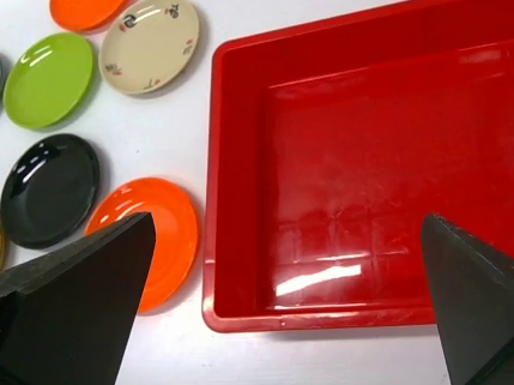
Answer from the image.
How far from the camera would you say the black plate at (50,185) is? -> 60.0 cm
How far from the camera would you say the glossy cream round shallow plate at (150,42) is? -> 63.2 cm
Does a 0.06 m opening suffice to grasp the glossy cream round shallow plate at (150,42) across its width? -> no
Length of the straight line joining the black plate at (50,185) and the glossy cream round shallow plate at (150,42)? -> 22.7 cm
